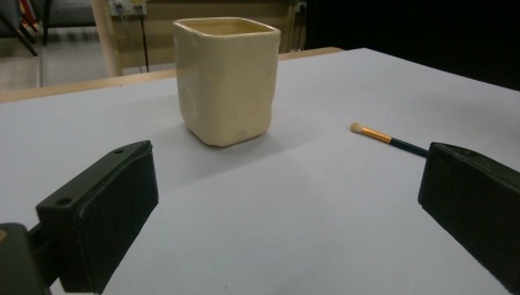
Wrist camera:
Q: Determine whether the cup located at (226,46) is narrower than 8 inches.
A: Yes.
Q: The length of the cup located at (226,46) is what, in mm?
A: 138
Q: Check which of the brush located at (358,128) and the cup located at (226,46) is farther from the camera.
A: brush
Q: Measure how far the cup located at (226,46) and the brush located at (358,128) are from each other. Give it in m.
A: 0.190
